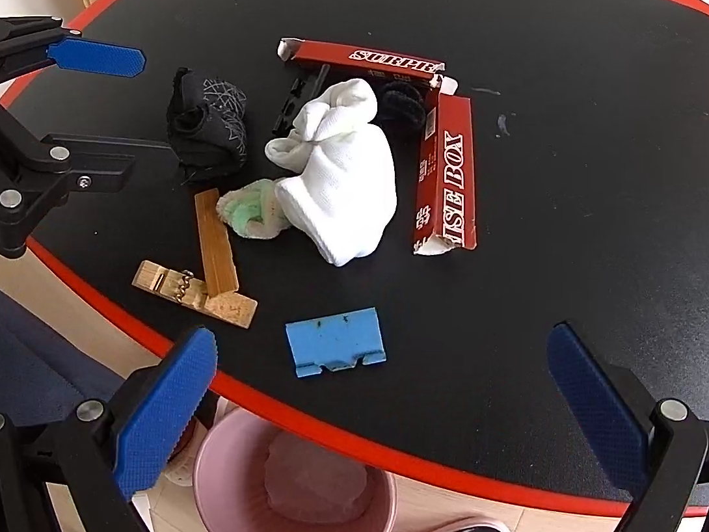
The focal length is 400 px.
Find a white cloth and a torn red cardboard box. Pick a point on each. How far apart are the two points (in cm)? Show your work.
White cloth: at (341, 202), depth ≈ 13.6 cm
Torn red cardboard box: at (445, 202), depth ≈ 15.3 cm
Offset across the image ≈ 3.9 cm
Depth offset = 15.3 − 13.6 = 1.7 cm
Straight-line distance = √(offset across the image² + depth offset²) = √(3.9² + 1.7²) = 4.3 cm
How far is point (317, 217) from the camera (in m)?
0.131
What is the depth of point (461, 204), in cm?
15.3
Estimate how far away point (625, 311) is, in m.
0.141
